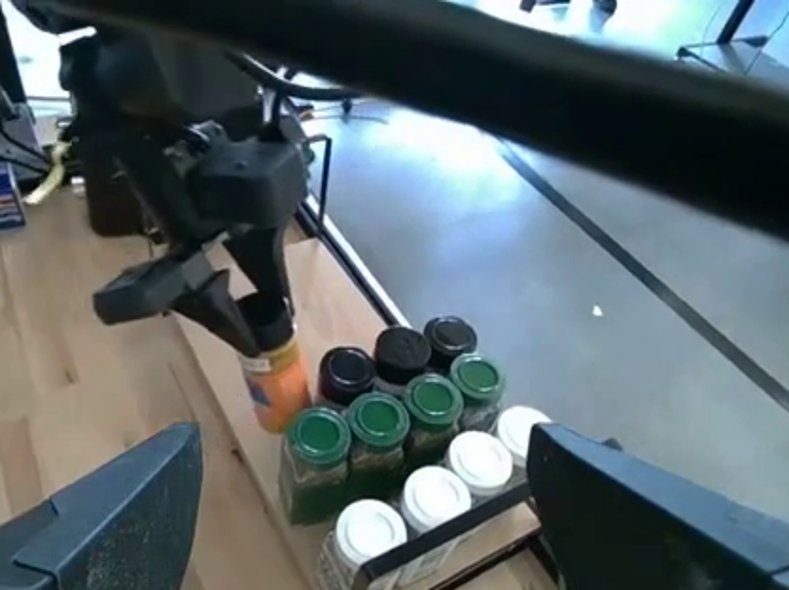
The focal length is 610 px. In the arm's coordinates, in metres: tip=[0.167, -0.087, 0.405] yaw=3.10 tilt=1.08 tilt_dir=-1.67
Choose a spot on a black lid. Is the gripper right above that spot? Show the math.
Black lid: pixel (402, 347)
Where the gripper would land: below the picture
Gap right in the picture ≈ 0.086 m
Gap up in the picture ≈ 0.256 m
Picture right, in the arm's axes = (cos(yaw), sin(yaw)) = (cos(3.10), sin(3.10)) = (-0.999, 0.042)
Picture up, in the arm's axes = (-sin(yaw), cos(yaw)) = (-0.042, -0.999)
Move = gap right * picture right + gap up * picture up = 0.086 * (-0.999, 0.042) + 0.256 * (-0.042, -0.999) = (-0.097, -0.252) m
Goal = tip + move = (0.167, -0.087) + (-0.097, -0.252) = (0.070, -0.339) m
Distance to move = sqrt((-0.097)^2 + (-0.252)^2) = 0.270 m
Lined up (within 0.02 m)? 0.270 >= 0.02, so no
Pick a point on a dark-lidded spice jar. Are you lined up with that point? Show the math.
Dark-lidded spice jar: pixel (377, 415)
Where the gripper would land: below the picture
Gap right in the picture ≈ 0.063 m
Gap up in the picture ≈ 0.193 m
Picture right, in the arm's axes = (cos(yaw), sin(yaw)) = (cos(3.10), sin(3.10)) = (-0.999, 0.042)
Picture up, in the arm's axes = (-sin(yaw), cos(yaw)) = (-0.042, -0.999)
Move = gap right * picture right + gap up * picture up = 0.063 * (-0.999, 0.042) + 0.193 * (-0.042, -0.999) = (-0.071, -0.190) m
Goal = tip + move = (0.167, -0.087) + (-0.071, -0.190) = (0.096, -0.277) m
Distance to move = sqrt((-0.071)^2 + (-0.190)^2) = 0.203 m
Lined up (within 0.02 m)? 0.203 >= 0.02, so no
